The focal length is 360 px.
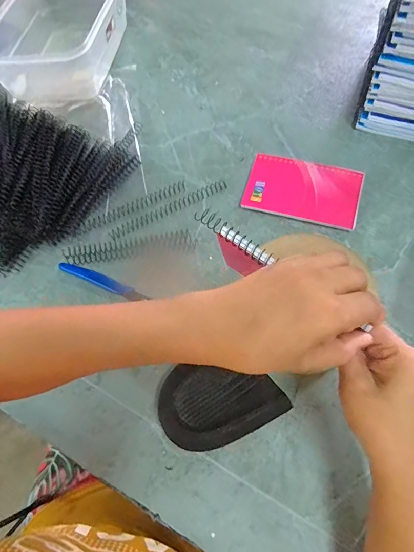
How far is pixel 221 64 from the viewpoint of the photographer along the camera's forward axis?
550 millimetres

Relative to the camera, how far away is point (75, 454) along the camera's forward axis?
0.35m

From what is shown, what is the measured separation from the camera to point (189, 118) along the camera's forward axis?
1.667ft

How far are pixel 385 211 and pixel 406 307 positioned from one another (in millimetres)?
117

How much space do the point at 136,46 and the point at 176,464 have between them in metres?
0.60

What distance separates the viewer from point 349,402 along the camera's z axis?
25.2 cm

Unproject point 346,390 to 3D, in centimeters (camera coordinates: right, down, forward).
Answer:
(9.8, 8.1, 25.5)

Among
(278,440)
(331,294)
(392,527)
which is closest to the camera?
(331,294)

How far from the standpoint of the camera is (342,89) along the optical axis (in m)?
0.51

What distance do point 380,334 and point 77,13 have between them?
68.6 cm

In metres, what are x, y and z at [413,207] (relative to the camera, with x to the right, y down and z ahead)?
(0.242, -0.081, 0.425)

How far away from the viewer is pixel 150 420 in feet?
1.17

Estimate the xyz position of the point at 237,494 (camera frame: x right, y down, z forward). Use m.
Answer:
(0.028, 0.196, 0.326)

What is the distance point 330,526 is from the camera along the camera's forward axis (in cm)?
30.9

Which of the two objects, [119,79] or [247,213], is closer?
[247,213]

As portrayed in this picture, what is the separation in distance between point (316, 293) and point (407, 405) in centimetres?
11.1

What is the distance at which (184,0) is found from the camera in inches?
24.54

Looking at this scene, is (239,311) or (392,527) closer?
(239,311)

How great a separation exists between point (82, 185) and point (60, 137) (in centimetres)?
7.0

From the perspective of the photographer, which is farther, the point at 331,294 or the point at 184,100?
the point at 184,100

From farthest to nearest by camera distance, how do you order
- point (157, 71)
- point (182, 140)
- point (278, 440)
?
point (157, 71) > point (182, 140) > point (278, 440)

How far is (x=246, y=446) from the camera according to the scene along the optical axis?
341 mm

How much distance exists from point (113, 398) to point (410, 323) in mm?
313
